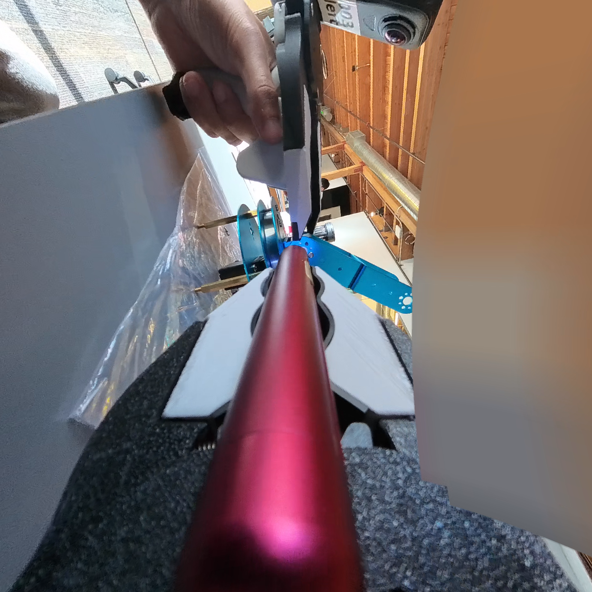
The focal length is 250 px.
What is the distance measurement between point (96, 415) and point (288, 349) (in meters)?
0.087

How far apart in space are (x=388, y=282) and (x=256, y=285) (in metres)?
0.148

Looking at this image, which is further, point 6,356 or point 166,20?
point 166,20

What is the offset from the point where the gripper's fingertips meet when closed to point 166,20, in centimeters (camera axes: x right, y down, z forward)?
(-9.4, -18.8, 3.1)

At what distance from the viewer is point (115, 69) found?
4.618 ft

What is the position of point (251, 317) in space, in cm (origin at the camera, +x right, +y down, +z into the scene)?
(-1.7, 0.8, 9.6)

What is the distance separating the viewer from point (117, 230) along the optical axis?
0.426 feet

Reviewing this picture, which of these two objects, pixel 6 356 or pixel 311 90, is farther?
pixel 311 90

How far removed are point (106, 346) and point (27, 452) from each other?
42 millimetres

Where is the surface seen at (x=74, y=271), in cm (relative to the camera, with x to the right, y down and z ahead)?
(-9.1, -1.0, 10.2)

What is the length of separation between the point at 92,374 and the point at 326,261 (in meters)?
0.171

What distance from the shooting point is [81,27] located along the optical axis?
1226mm

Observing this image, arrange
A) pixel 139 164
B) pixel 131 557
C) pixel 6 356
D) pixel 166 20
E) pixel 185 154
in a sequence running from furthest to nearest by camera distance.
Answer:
pixel 185 154 → pixel 166 20 → pixel 139 164 → pixel 6 356 → pixel 131 557

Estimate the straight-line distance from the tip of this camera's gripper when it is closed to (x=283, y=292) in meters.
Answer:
0.059

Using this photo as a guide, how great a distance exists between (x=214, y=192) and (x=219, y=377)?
28.3 cm

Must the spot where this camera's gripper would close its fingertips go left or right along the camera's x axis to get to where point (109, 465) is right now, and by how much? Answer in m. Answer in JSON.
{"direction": "left", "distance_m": 0.039}

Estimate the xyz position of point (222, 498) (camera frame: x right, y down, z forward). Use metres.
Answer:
(-0.013, 0.037, 0.045)

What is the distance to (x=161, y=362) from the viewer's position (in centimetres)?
7.7

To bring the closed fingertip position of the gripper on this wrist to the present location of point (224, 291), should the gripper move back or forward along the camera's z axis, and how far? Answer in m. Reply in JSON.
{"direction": "forward", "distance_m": 0.104}

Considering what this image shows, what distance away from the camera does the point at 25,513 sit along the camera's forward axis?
7.1cm

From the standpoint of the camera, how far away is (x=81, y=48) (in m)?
1.194

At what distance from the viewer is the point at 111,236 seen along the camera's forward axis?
12.5 cm

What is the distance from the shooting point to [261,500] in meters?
0.041

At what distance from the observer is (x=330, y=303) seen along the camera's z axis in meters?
0.104

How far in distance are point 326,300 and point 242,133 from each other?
0.186m

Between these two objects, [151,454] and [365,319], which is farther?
[365,319]

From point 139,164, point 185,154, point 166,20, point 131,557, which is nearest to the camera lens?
point 131,557
